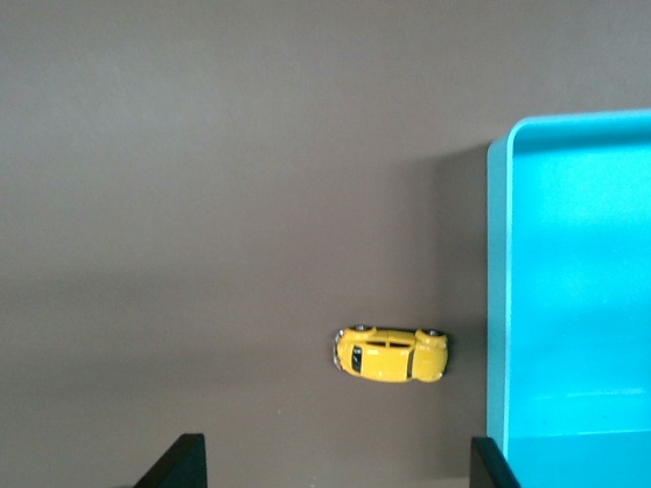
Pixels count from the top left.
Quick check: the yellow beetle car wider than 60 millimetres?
no
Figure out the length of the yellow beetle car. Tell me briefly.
Approximately 108 millimetres.
